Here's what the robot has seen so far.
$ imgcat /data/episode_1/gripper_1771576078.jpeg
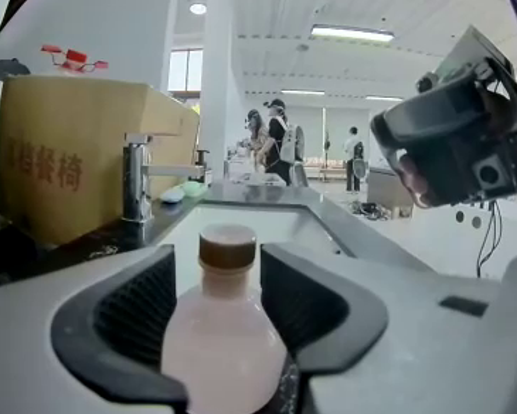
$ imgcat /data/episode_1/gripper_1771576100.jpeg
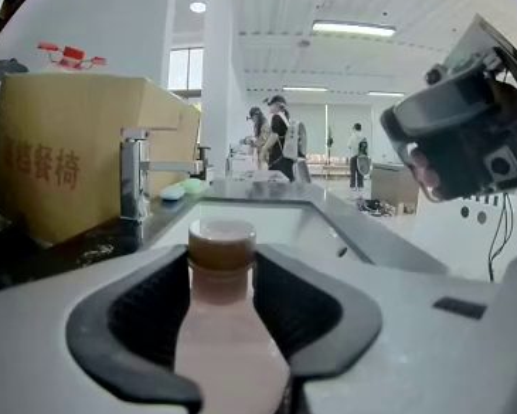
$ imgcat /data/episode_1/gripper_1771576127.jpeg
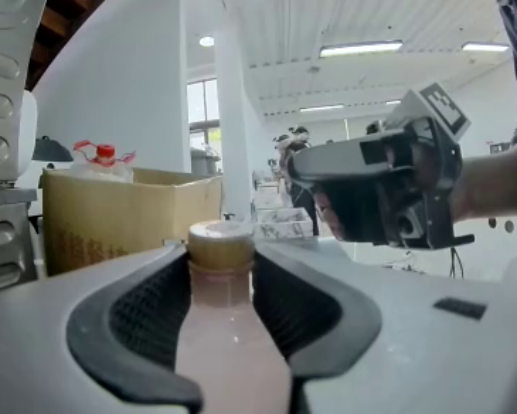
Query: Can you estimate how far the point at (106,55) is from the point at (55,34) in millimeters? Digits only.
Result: 453
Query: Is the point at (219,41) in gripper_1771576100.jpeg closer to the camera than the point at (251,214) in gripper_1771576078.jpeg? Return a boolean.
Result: false
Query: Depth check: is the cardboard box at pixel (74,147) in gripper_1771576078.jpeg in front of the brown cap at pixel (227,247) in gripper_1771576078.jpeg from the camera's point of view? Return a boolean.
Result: false
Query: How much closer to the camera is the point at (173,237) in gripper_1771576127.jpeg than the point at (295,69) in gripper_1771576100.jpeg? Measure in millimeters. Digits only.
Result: 3622
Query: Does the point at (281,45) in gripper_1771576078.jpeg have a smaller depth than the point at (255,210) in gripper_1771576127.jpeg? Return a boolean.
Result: false
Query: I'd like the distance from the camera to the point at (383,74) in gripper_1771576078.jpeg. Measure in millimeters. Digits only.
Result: 4244
